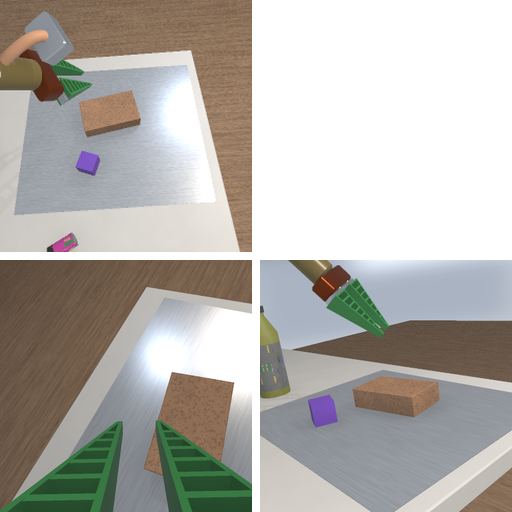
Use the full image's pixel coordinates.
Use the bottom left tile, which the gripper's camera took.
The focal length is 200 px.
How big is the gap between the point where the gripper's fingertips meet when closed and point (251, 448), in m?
0.159

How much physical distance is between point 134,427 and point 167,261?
1454mm

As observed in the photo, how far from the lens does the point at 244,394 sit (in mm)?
249

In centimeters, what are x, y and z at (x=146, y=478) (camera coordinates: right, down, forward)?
(2.6, 11.6, 24.6)

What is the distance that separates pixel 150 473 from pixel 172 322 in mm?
240

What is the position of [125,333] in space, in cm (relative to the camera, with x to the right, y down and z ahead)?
(-0.1, -9.4, 35.5)

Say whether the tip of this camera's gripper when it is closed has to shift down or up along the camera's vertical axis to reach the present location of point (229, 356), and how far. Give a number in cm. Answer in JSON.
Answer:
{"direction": "up", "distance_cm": 7.4}

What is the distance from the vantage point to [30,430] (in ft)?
3.718

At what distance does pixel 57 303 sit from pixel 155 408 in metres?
1.526

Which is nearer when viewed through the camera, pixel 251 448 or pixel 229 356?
pixel 251 448

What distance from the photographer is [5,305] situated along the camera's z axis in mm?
1750

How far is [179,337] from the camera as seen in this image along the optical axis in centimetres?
31.6

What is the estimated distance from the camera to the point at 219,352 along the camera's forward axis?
0.283 meters

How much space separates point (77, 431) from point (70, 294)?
59.10 inches

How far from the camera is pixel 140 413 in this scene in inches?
11.15

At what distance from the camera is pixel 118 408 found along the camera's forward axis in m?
0.297

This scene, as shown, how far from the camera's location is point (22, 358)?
140.3 cm

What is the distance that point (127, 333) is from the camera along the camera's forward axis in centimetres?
35.4

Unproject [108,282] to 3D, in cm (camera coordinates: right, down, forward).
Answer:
(-12.3, -76.3, 146.3)

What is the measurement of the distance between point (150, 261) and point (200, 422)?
1529mm

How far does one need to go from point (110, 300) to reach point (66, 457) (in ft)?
4.225
